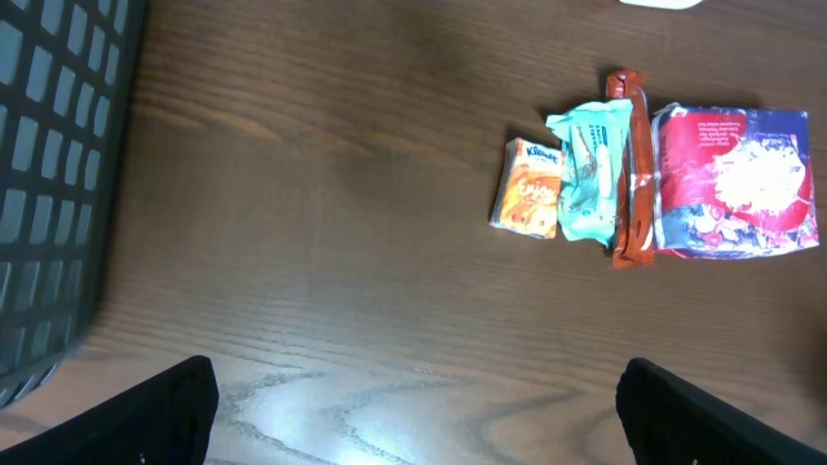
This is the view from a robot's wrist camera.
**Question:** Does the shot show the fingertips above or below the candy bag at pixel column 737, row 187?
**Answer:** Below

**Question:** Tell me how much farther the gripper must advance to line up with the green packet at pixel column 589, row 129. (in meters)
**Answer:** 0.270 m

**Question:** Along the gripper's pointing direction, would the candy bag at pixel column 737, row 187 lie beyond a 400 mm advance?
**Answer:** No

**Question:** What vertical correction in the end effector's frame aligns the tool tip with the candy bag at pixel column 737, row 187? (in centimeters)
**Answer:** 4.2 cm down

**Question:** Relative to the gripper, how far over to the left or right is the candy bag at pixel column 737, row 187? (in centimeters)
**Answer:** 25.8 cm to the right

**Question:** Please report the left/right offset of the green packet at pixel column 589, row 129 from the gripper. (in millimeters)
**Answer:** 140 mm to the right

